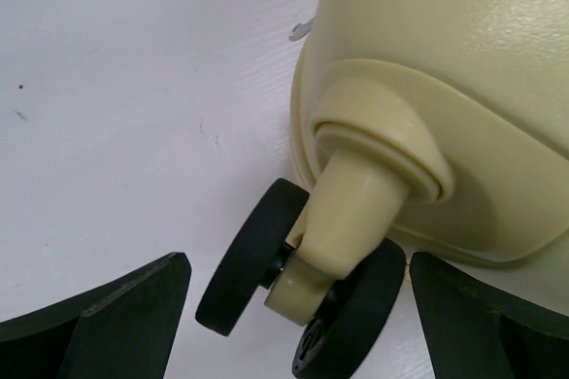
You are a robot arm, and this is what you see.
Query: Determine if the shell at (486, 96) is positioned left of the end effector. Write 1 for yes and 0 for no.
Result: 0
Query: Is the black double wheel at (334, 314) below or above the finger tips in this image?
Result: below
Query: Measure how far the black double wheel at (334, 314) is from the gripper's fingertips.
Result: 4 centimetres
